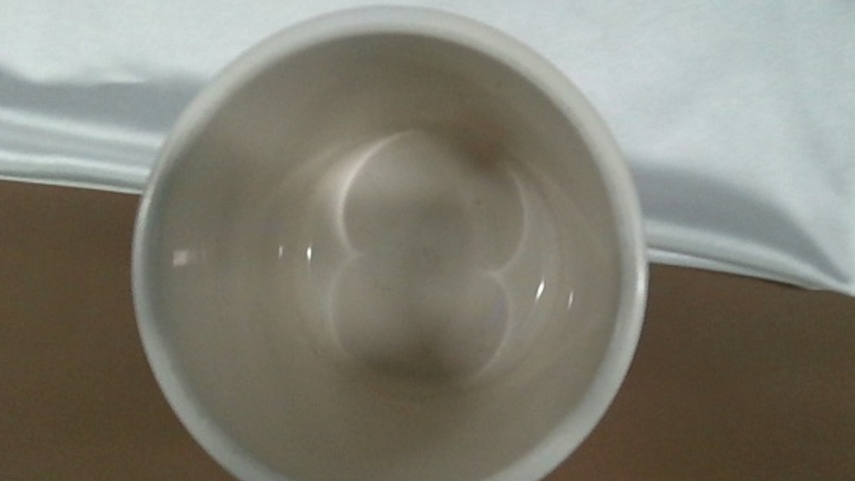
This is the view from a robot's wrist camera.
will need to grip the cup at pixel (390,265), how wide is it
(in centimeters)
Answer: 9.9
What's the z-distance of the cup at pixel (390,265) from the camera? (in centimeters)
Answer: 18.5
